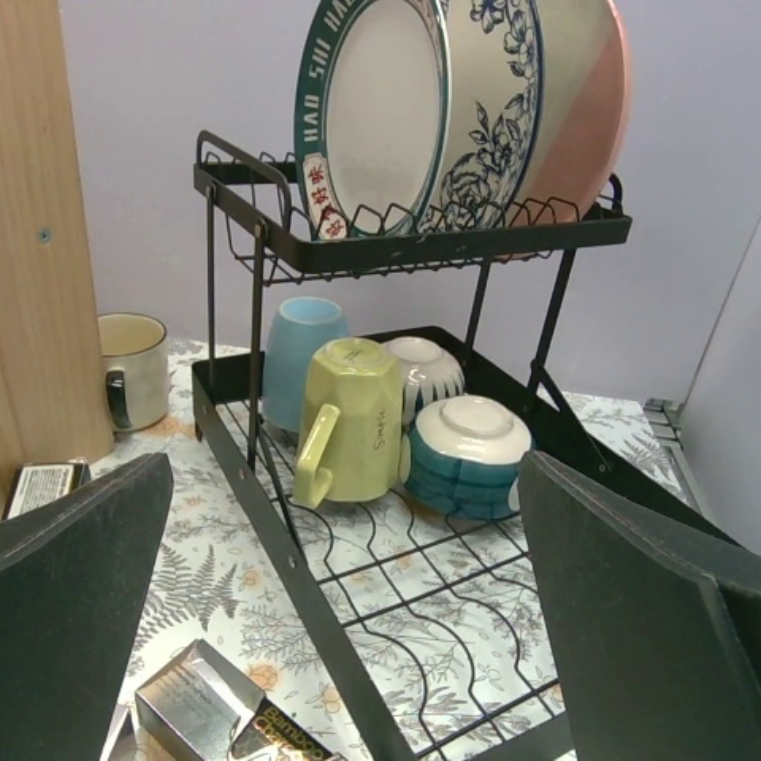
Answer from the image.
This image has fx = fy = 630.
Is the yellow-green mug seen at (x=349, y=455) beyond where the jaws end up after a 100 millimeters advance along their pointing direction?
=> yes
